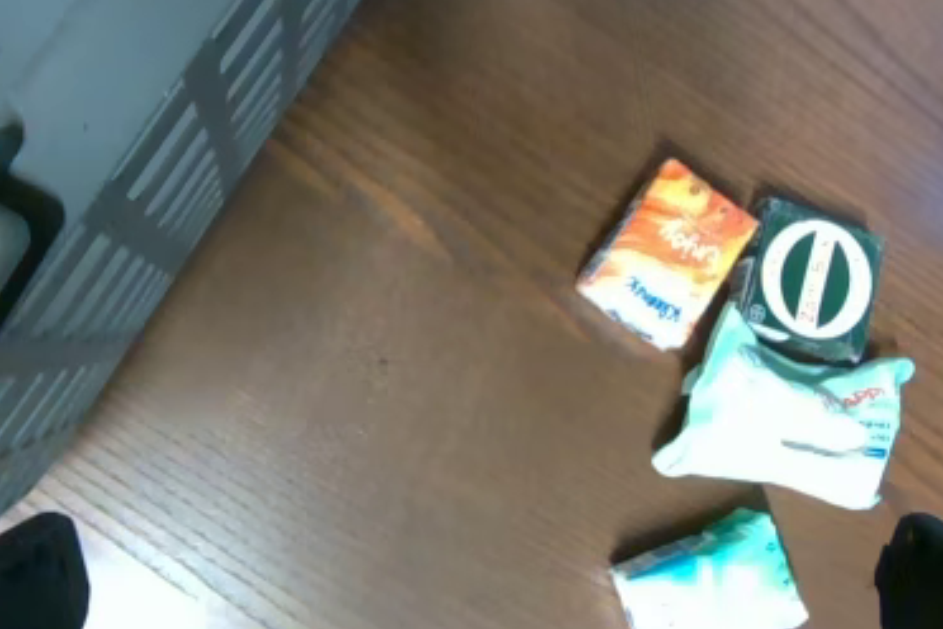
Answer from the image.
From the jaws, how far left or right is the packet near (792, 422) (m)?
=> Relative to the jaws, the side-to-side position of the packet near (792, 422) is 0.141 m right.
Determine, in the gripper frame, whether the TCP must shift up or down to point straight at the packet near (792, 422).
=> To aim directly at the packet near (792, 422), the end effector must shift, in its own frame, down.
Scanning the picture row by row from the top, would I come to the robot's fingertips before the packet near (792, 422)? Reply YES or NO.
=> NO.
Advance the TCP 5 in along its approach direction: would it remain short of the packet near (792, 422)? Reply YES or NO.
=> YES
